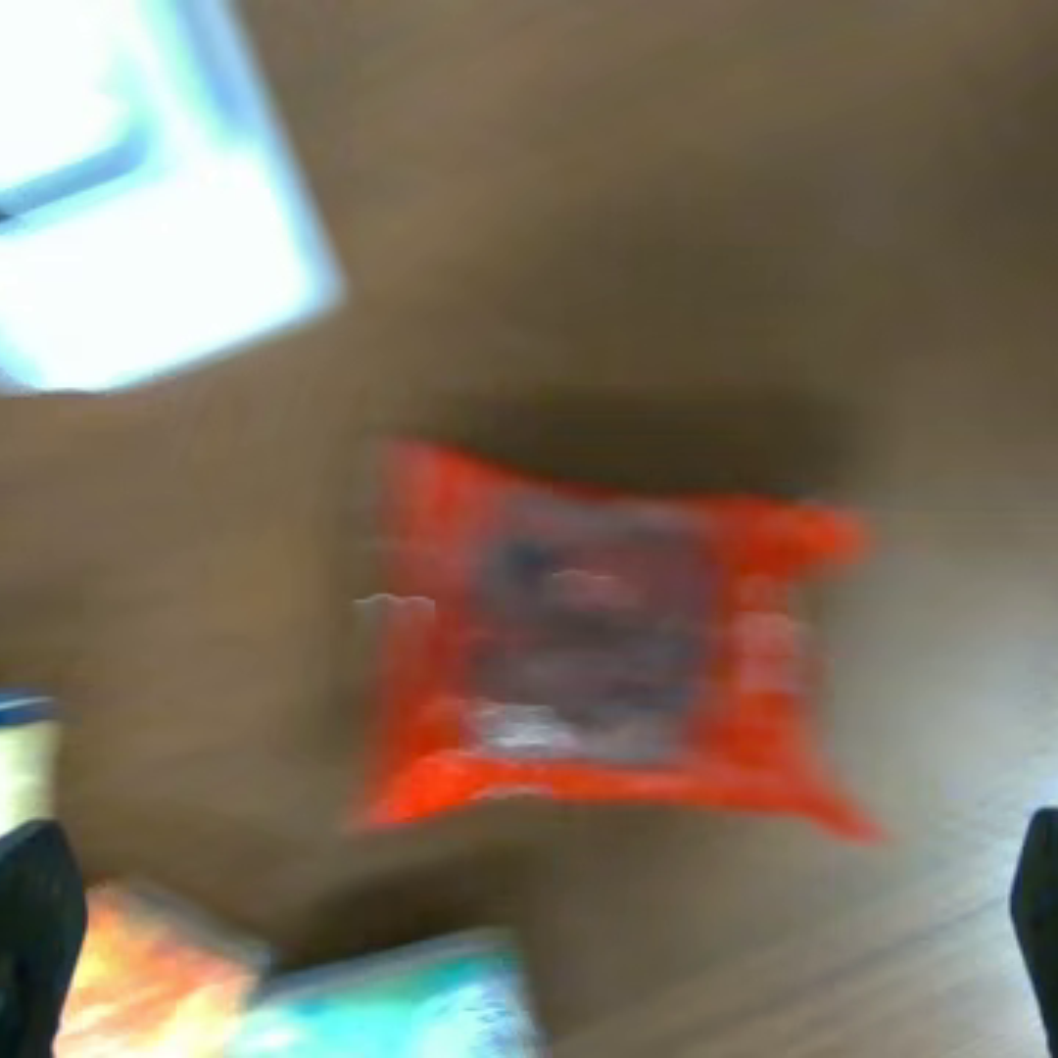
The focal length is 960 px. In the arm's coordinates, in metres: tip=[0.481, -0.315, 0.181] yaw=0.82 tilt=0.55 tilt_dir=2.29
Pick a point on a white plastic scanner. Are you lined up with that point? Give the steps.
White plastic scanner: pixel (54, 177)
Where the gripper would land: (510, 703)
Error right in the picture ≈ -0.140 m
Error up in the picture ≈ 0.156 m
Picture right, in the arm's axes = (cos(yaw), sin(yaw)) = (cos(0.82), sin(0.82)) = (0.682, 0.731)
Picture up, in the arm's axes = (-sin(yaw), cos(yaw)) = (-0.731, 0.682)
Move = error right × picture right + error up × picture up = -0.140 × (0.682, 0.731) + 0.156 × (-0.731, 0.682) = (-0.210, 0.004) m
New position = tip + move = (0.481, -0.315) + (-0.210, 0.004) = (0.271, -0.311) m
Distance to move = √((-0.210)² + 0.004²) = 0.210 m
Lined up (within 0.02 m)? 0.210 ≥ 0.02, so no
